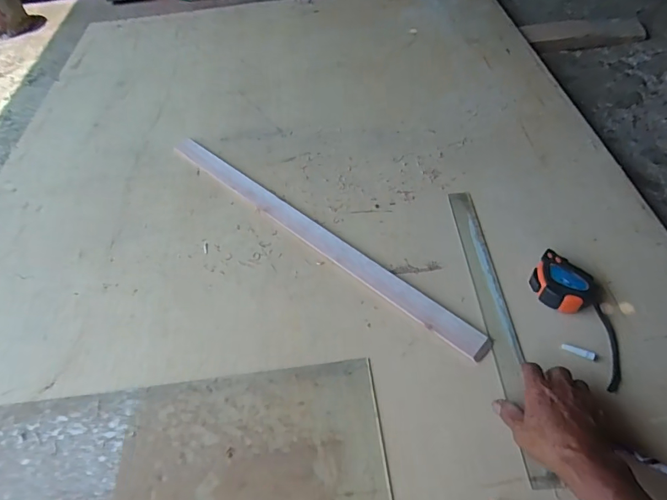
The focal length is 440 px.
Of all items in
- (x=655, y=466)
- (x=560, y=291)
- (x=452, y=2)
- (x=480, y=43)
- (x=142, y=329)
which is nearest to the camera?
(x=655, y=466)

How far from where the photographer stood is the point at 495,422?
1.778 feet

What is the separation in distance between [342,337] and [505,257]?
28.4 cm

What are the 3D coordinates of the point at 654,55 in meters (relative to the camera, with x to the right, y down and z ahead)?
(0.766, -0.465, 1.055)

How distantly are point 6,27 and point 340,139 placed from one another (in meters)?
1.31

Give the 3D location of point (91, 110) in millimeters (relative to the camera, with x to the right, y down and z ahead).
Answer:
(-578, -334, 1059)

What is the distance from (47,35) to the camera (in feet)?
4.79

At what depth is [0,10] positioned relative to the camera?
4.635 feet

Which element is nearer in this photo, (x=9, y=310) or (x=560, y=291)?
(x=560, y=291)

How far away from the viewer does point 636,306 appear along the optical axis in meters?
0.61

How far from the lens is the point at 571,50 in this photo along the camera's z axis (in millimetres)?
1110

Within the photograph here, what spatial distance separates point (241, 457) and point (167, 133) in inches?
27.71

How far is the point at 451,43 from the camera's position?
3.595 ft

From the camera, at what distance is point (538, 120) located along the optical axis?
88.2 cm

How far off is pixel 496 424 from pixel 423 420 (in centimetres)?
8.8

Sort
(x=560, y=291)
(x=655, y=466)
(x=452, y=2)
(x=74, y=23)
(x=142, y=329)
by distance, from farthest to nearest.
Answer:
1. (x=74, y=23)
2. (x=452, y=2)
3. (x=142, y=329)
4. (x=560, y=291)
5. (x=655, y=466)

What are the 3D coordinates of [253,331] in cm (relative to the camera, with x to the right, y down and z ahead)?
(-11.9, 12.2, 65.7)

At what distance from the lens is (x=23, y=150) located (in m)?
1.00

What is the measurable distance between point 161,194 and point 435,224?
20.36 inches

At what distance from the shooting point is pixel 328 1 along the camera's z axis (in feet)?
4.41

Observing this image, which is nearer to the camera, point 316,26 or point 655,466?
point 655,466

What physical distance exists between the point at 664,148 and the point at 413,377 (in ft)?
2.39

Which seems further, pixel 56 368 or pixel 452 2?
pixel 452 2
